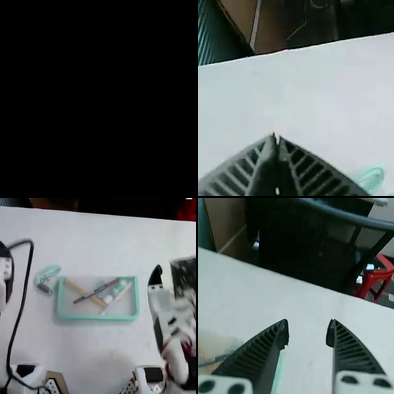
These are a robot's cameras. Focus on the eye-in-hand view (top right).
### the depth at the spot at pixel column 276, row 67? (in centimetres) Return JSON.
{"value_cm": 59.9}

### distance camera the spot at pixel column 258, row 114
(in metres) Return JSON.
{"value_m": 0.553}

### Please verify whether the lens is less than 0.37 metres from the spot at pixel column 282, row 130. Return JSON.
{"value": false}

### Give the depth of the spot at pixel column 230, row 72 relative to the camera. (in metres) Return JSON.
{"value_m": 0.625}

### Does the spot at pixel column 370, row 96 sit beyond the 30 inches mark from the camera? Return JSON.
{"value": false}

